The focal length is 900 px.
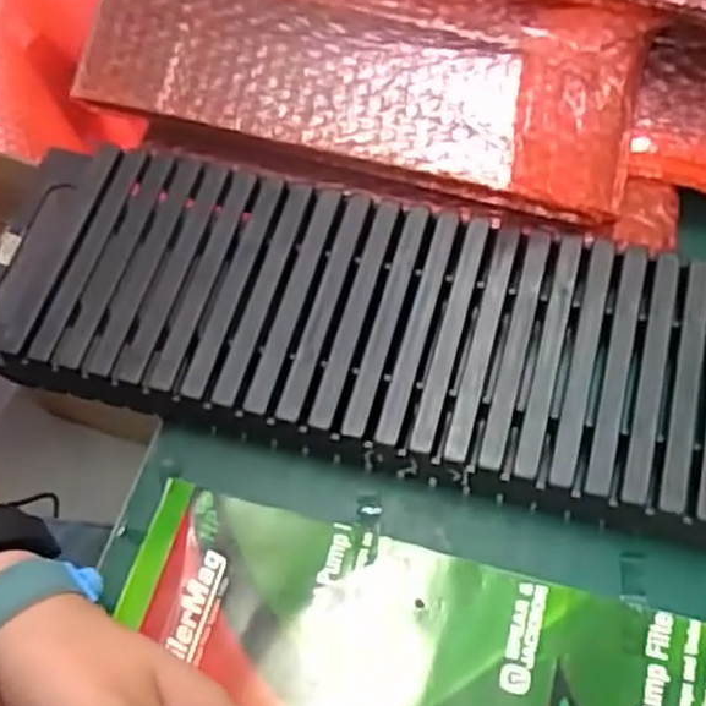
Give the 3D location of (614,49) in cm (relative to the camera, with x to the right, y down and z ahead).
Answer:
(12.6, -14.6, 45.3)

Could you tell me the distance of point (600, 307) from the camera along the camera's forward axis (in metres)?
0.441

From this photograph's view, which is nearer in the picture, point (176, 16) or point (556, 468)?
point (556, 468)

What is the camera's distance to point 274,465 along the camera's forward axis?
431mm

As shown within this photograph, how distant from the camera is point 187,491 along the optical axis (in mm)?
424

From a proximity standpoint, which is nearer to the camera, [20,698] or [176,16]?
[20,698]

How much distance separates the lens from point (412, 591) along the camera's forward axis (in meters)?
0.397

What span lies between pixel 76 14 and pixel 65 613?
2.226ft

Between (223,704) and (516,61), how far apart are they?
1.086 ft

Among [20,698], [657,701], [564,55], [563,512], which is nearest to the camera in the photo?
[20,698]

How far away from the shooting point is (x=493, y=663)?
380 mm

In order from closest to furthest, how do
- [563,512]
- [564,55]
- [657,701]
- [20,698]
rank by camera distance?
[20,698] < [657,701] < [563,512] < [564,55]

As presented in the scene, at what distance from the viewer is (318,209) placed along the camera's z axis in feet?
1.530

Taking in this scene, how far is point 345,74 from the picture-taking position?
47.5 centimetres

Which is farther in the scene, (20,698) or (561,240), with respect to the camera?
(561,240)

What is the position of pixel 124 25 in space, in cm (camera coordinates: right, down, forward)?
(-12.5, -17.7, 50.0)

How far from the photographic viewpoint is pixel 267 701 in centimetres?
37.2

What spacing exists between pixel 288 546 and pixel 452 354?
118 millimetres

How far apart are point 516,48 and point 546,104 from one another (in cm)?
3.7

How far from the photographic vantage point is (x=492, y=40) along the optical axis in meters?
0.466

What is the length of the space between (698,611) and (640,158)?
0.226 meters

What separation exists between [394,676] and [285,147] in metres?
0.272

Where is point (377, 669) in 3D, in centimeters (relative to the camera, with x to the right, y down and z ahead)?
(1.0, 13.6, 38.0)
